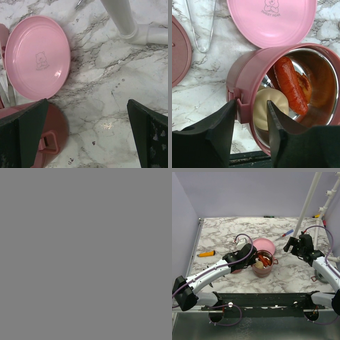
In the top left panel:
State whether the white pipe at pixel [154, 35] appears left or right of the gripper.
right
Along the gripper's pointing direction, how far is the fingertip plane from the white pipe at pixel [154, 35]? Measure in centimetres. Just the number.
12.3
